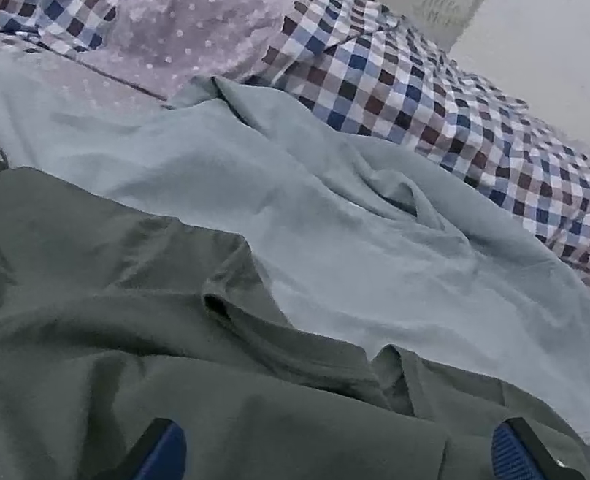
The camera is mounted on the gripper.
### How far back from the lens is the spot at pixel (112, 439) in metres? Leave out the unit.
0.156

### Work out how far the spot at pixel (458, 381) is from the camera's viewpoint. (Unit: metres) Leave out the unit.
0.297

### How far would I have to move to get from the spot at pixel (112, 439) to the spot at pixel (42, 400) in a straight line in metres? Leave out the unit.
0.034

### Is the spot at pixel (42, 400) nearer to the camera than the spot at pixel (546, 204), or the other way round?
spot at pixel (42, 400)

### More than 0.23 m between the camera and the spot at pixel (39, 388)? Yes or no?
no

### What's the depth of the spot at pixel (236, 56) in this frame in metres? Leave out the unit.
0.577

